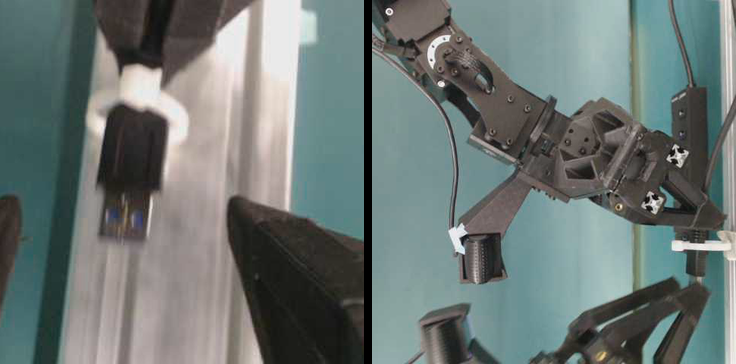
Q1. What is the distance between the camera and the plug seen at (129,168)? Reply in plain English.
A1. It's about 14.9 centimeters away.

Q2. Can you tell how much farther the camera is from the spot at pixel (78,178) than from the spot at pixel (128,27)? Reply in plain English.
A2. The spot at pixel (78,178) is farther by 8.9 centimeters.

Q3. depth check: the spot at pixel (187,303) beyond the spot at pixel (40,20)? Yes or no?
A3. No

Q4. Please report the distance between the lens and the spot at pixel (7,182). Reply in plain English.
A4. Around 22.9 centimeters.

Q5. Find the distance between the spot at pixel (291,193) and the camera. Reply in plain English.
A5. Its depth is about 23.3 centimeters.

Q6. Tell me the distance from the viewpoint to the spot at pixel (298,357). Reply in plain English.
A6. Close to 12.4 centimeters.

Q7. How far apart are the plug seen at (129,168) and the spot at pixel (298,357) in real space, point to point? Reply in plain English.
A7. Around 5.1 centimeters.

